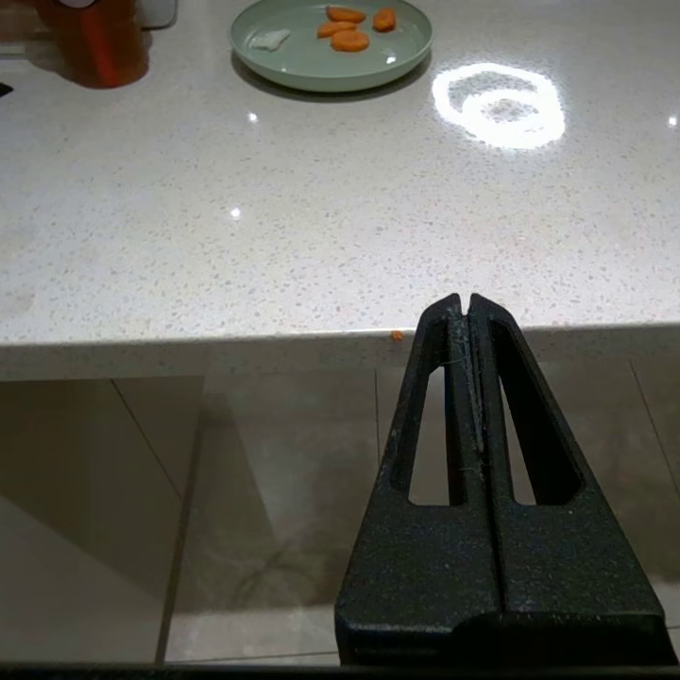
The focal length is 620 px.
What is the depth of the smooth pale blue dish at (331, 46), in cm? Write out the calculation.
True size: about 18.7 cm
Edges: (232, 46), (430, 46)
Apparent size = 430 - 232 = 198 px
Distance from the camera = focal length * true size / apparent size = 620 * 18.7 / 198 = 58.6 cm
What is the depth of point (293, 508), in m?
1.204
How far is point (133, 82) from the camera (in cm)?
56.7
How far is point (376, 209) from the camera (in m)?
0.461
